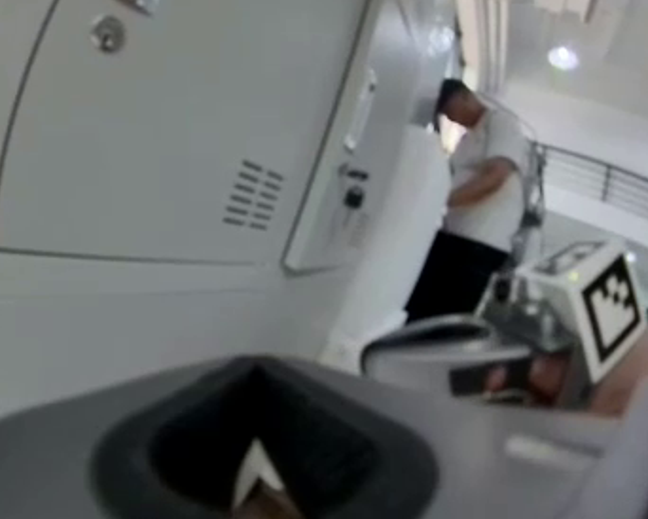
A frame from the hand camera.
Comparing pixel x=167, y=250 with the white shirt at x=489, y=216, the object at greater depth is the white shirt at x=489, y=216.
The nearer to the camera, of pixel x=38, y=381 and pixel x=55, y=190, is pixel x=55, y=190.
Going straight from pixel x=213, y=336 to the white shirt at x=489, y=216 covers 1.281m.
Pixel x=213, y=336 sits 0.297m from the camera.
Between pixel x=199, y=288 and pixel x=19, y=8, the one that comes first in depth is pixel x=19, y=8.
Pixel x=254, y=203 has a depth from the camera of 0.270m.
